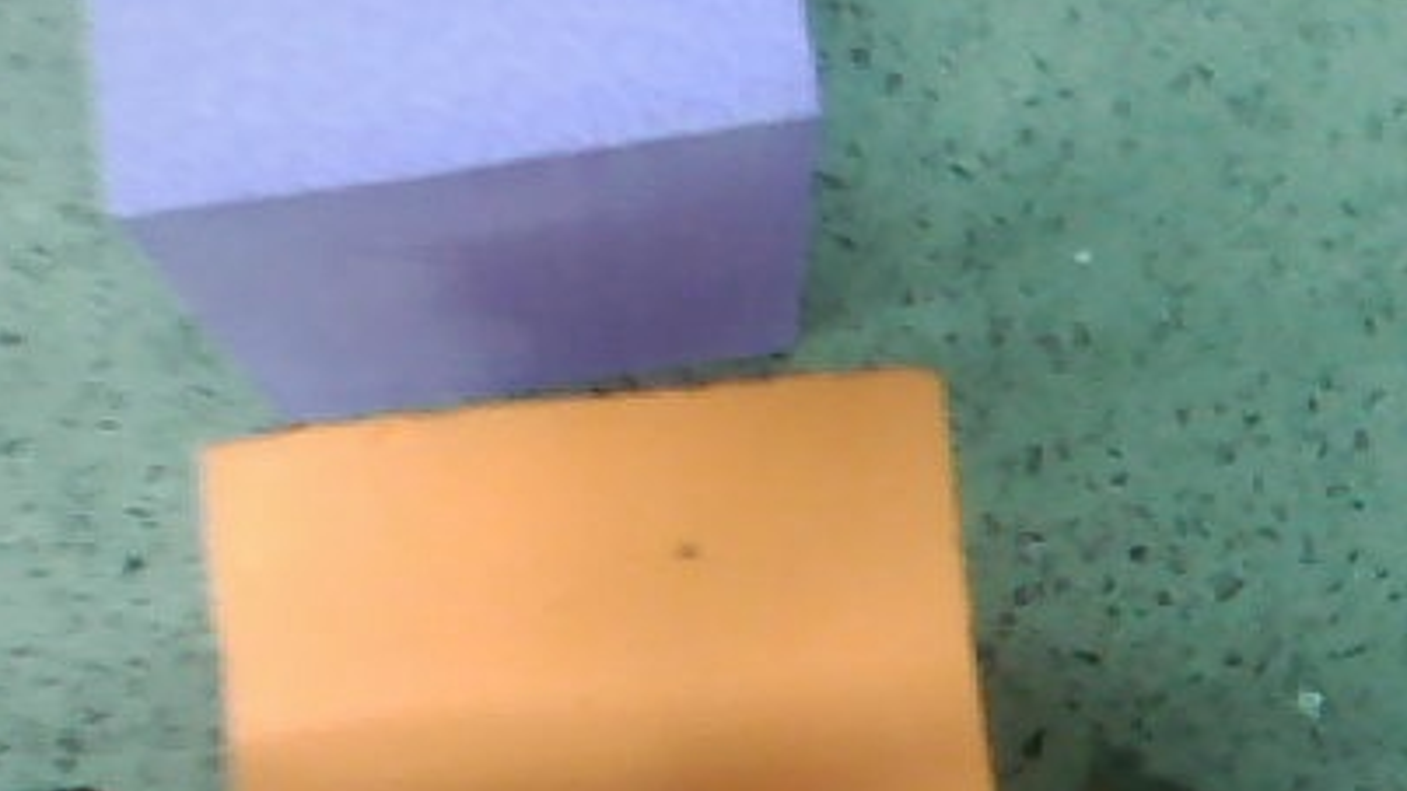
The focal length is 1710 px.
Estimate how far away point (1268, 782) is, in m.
0.182
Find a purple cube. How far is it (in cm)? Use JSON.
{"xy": [456, 96], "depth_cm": 14.3}
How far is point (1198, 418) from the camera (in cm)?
19.1
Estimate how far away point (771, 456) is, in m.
0.133
